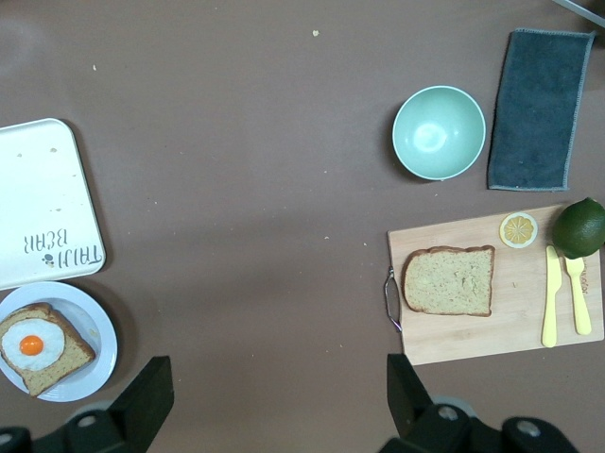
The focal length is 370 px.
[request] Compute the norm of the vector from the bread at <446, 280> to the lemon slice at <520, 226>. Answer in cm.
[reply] 14.3
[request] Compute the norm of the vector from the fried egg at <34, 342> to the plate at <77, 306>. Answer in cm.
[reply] 8.4
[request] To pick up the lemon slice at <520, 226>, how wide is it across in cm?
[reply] 6.0
